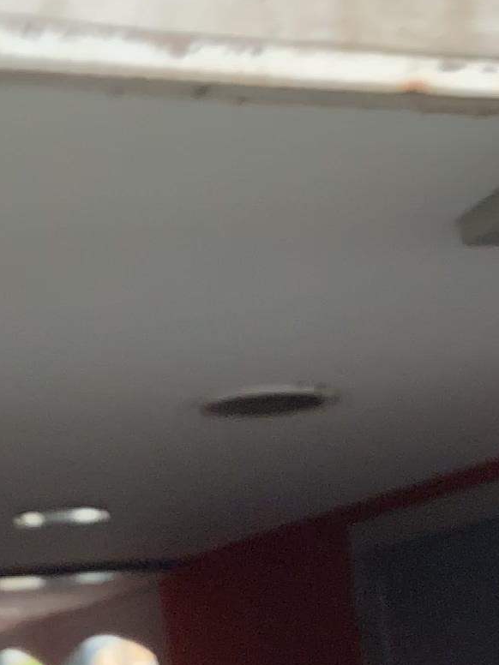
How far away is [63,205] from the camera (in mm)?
2044

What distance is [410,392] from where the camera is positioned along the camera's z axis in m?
3.68

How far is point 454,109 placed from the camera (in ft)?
5.96

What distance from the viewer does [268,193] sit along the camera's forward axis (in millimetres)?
2060

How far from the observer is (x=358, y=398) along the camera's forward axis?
3.73 meters

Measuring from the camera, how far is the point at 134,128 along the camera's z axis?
1793 millimetres

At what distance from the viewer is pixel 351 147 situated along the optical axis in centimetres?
192

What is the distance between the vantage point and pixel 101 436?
4.01 m
